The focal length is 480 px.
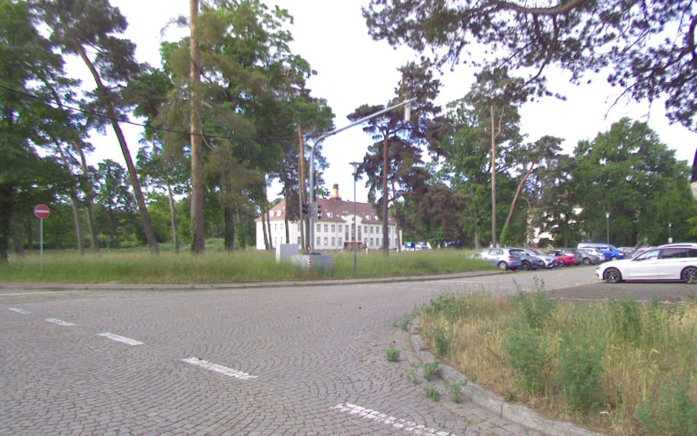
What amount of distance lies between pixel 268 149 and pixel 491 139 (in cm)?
3097

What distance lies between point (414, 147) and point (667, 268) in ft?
78.2

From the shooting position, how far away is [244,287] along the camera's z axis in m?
19.7

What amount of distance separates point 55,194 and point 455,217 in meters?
23.8

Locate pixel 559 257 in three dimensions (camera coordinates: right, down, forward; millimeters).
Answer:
(16996, 3048, 37801)

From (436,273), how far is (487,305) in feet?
54.2

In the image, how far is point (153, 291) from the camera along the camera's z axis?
19238mm

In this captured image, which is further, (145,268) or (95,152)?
(95,152)

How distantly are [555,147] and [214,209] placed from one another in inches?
2378

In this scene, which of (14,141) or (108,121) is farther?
(108,121)

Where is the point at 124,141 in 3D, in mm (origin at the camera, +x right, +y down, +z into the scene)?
(-13015, -4306, 29473)

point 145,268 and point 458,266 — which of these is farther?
point 458,266

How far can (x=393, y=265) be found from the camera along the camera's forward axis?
24626mm

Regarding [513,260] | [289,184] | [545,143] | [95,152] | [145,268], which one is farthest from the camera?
[545,143]

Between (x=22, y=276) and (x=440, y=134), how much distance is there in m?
27.2

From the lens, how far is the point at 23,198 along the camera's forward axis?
85.4 feet

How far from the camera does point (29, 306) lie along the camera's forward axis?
13.5 meters

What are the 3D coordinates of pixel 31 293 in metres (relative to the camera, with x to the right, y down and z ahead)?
(-11.37, 2.66, 18.25)

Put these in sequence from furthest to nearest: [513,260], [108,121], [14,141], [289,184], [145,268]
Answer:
[289,184]
[513,260]
[108,121]
[14,141]
[145,268]

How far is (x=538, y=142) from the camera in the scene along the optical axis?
77291 millimetres

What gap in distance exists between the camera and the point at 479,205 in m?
78.6

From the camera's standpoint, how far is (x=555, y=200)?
249 ft

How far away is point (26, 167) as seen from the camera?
23757mm
